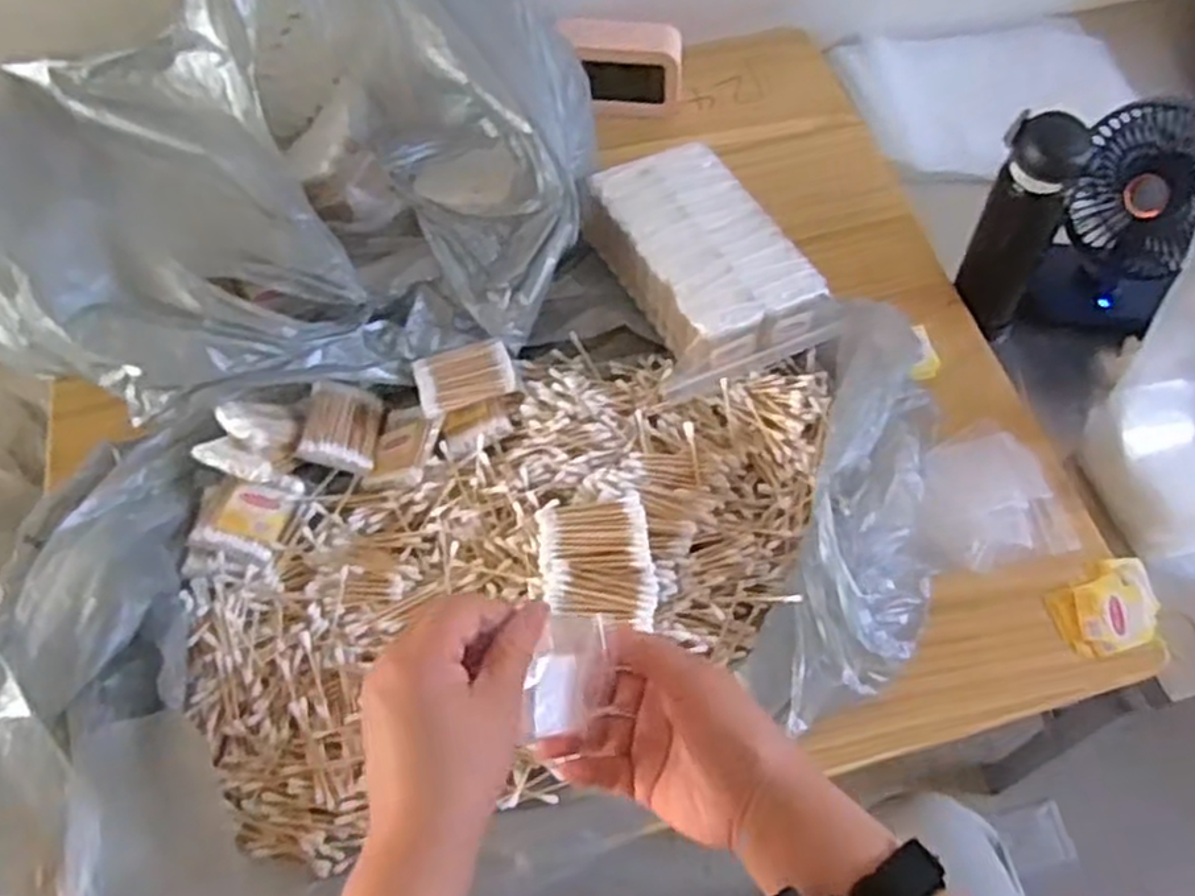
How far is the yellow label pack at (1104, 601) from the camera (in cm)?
68.3
